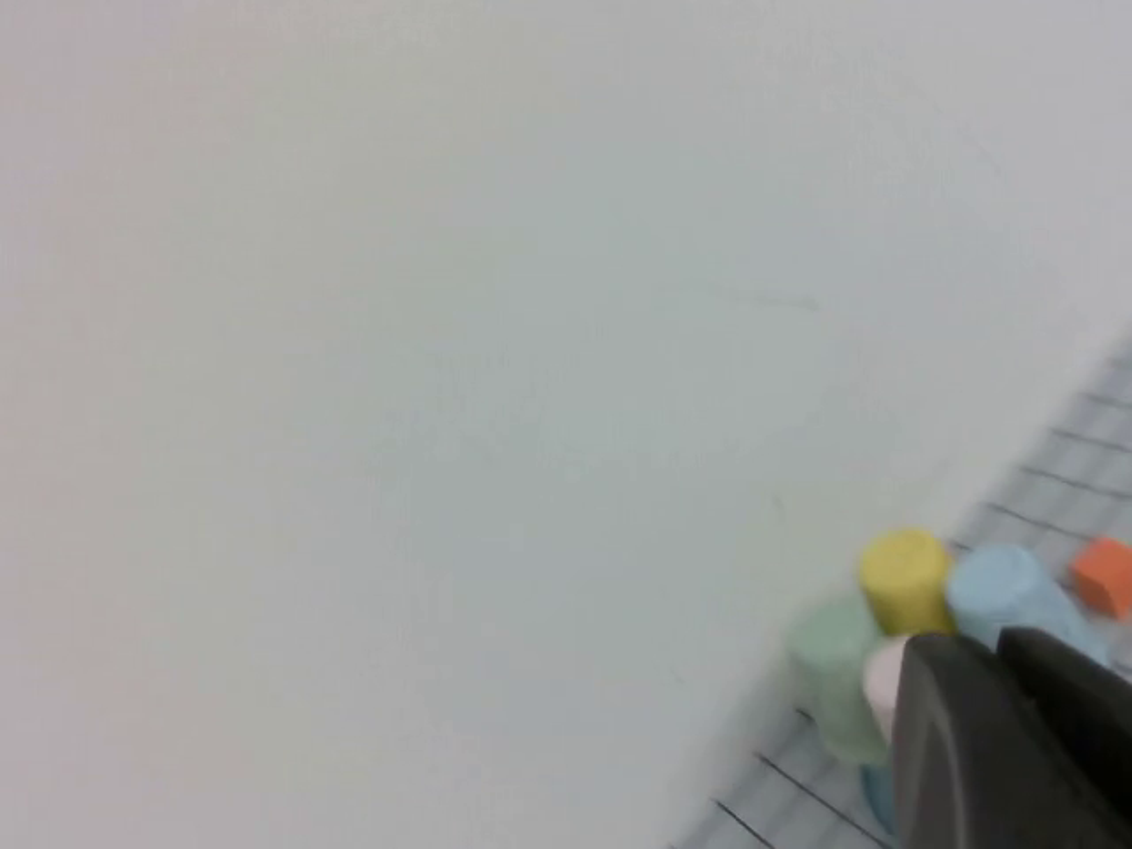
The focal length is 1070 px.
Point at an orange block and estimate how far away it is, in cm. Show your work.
Location: (1102, 566)
Edges: (1101, 538), (1101, 611)
Size in the image = 611 - 538 = 73 px
Real size ≈ 5.3 cm
Distance = focal length * real size / size in the image = 1070 * 5.3 / 73 = 77.7 cm
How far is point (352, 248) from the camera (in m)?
0.56
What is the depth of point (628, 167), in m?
0.65
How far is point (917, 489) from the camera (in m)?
0.86
